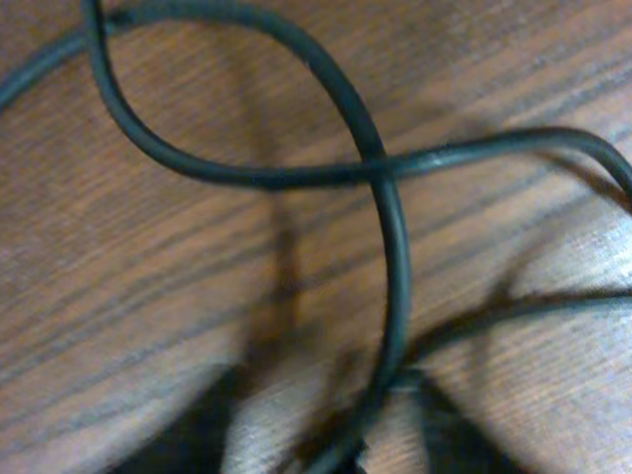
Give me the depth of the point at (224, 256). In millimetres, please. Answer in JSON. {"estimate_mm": 97}
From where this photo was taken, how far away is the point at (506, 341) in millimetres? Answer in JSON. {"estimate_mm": 95}
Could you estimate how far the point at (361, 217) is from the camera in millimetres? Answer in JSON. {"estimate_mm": 94}
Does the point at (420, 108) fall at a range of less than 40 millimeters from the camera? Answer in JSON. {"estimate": false}
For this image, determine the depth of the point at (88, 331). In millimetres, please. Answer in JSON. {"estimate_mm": 102}
